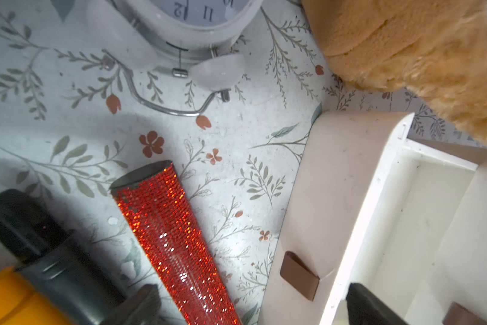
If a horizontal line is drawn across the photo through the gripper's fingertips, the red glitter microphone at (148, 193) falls above it.
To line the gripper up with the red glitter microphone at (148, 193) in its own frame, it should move 6.3 cm to the left and 2.8 cm up.
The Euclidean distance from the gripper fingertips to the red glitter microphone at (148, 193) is 8.0 cm.
